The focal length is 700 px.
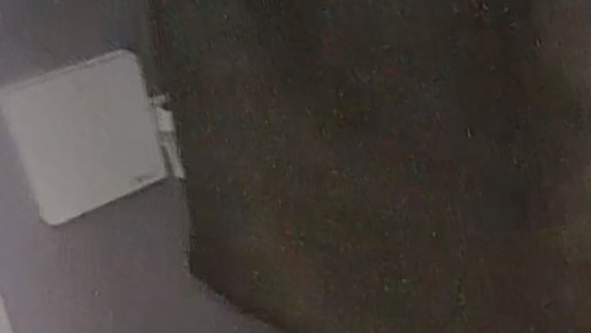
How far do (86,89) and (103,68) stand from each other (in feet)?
0.054

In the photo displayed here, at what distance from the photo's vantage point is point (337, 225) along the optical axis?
42.5 cm

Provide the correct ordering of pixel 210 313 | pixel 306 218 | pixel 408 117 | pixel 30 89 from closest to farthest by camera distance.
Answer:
pixel 408 117
pixel 30 89
pixel 306 218
pixel 210 313

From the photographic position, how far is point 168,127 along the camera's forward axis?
0.466 metres

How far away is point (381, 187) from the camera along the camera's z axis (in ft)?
1.256

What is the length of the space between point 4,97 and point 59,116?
1.31 inches

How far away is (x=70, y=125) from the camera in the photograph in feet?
1.402

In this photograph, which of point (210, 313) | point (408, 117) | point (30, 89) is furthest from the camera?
point (210, 313)

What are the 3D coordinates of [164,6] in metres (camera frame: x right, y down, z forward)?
(-0.074, -0.090, 0.392)

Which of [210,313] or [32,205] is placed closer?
[32,205]

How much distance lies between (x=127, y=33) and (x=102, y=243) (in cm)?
14.0

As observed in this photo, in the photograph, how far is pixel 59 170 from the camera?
1.424ft

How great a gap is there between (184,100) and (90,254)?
0.124m

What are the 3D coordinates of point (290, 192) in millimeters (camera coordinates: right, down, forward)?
(-3, 17, 449)

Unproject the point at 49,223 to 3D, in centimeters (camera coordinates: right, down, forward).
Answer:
(-15.7, 3.6, 44.1)

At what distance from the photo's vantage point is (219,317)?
0.497 metres

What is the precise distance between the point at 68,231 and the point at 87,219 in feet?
0.048

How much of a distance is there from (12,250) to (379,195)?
9.41 inches

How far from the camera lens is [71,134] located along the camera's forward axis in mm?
430

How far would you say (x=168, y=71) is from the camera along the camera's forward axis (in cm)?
43.9

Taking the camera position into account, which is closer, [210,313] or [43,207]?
[43,207]

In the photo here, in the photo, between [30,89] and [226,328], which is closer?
[30,89]

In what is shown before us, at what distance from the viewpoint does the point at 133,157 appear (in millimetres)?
453
